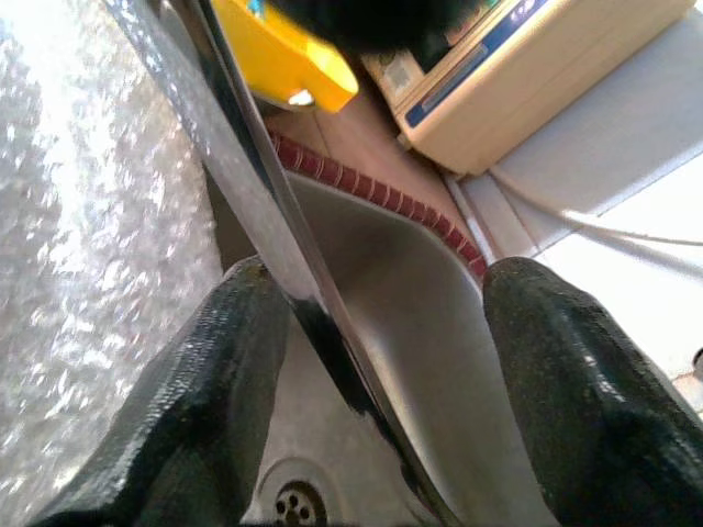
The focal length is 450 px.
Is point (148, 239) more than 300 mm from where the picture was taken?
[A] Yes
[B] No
B
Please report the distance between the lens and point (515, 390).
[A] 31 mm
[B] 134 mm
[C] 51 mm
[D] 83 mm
D
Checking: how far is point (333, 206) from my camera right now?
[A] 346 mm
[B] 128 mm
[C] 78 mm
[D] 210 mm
A
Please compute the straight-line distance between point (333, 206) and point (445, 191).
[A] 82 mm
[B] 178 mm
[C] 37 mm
B
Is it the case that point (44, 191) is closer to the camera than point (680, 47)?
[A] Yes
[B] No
A
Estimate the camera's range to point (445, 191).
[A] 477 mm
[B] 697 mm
A
